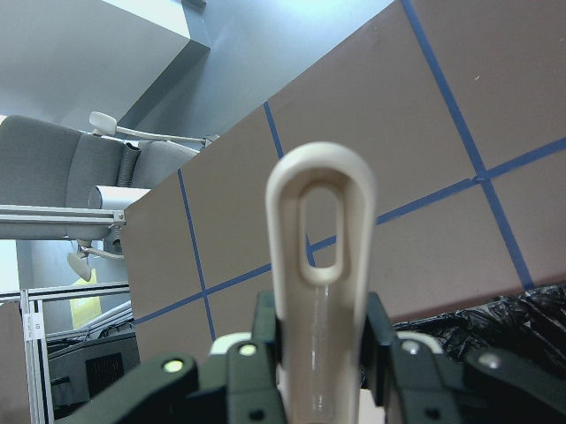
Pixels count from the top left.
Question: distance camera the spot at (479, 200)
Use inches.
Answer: about 16.6 in

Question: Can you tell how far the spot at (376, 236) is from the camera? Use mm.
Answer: about 496 mm

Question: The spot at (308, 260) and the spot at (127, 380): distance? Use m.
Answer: about 0.468 m

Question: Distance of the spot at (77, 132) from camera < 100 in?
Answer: yes

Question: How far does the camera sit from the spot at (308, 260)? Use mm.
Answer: about 559 mm

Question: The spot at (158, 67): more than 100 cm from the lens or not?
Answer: yes

